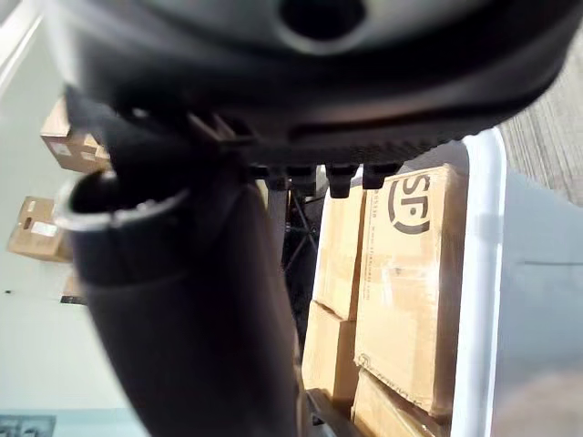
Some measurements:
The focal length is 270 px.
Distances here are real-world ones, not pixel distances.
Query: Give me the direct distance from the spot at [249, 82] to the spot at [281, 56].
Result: About 7 mm.
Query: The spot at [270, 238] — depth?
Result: About 67 mm.
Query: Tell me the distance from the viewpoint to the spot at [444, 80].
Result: About 48 mm.
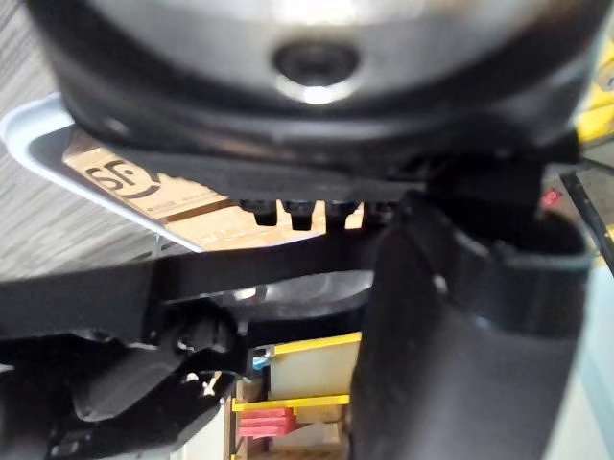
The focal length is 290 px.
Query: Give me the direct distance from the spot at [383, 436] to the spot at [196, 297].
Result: About 94 mm.
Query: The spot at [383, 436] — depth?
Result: About 61 mm.
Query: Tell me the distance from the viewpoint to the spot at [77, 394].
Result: About 117 mm.
